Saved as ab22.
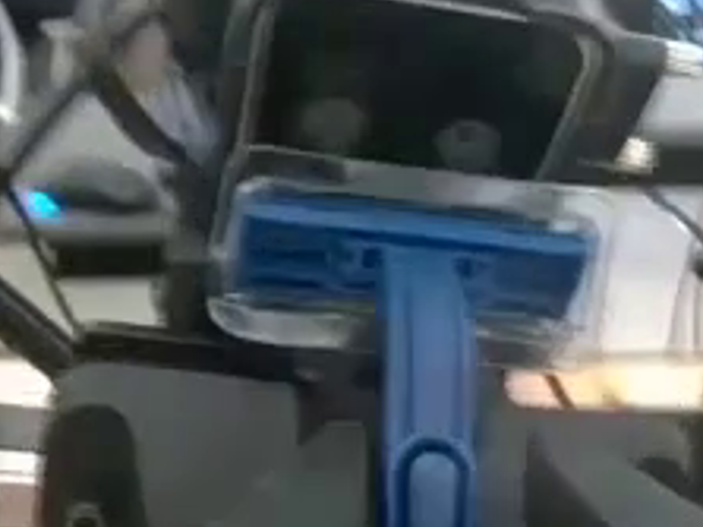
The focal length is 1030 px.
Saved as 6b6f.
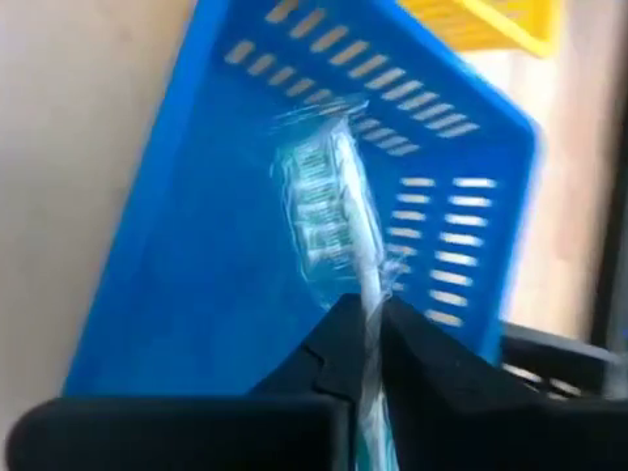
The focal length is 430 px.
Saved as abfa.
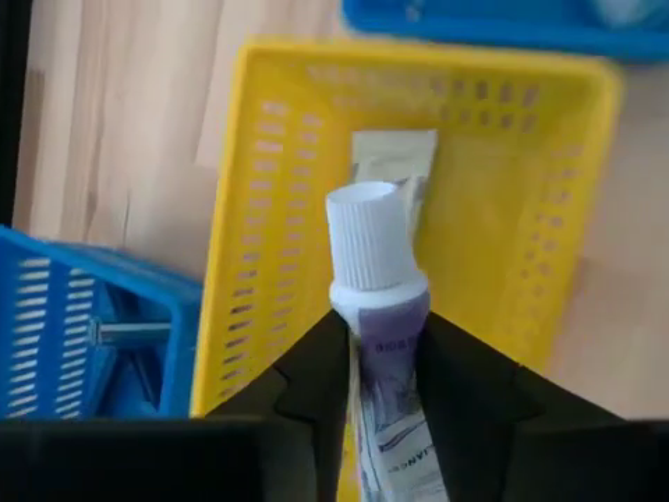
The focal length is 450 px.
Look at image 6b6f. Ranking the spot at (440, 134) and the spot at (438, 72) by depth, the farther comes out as the spot at (440, 134).
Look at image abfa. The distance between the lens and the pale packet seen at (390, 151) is 179 mm.
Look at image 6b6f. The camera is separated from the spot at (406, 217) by 166 mm.
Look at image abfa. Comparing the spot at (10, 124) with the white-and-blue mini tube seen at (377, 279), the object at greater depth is the spot at (10, 124).
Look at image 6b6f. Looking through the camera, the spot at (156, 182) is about 87 mm away.
